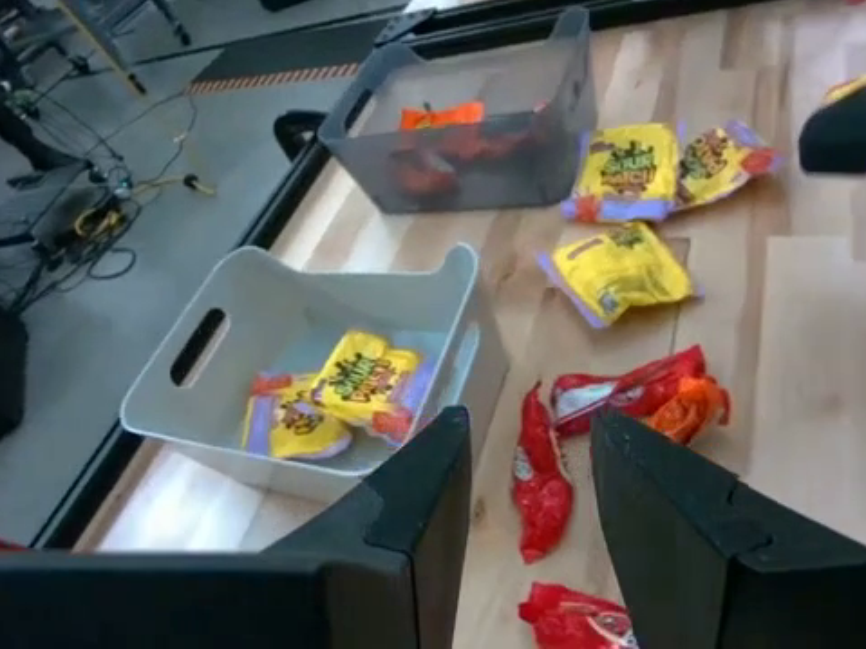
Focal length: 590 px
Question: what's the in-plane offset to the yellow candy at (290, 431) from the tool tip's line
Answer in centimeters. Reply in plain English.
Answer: Shift 13.0 centimetres to the left and 13.1 centimetres down.

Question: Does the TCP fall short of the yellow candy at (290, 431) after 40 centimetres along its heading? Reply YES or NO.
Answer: NO

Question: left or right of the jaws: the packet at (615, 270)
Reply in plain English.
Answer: The answer is right.

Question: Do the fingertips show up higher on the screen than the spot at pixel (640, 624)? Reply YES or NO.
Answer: YES.

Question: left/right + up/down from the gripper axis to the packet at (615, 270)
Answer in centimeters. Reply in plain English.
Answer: In gripper coordinates, pointing the fingers straight at the packet at (615, 270) calls for a shift of 7.0 centimetres to the right and 3.1 centimetres down.

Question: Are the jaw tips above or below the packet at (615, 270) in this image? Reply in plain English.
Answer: The jaw tips appear below the packet at (615, 270) in the image.

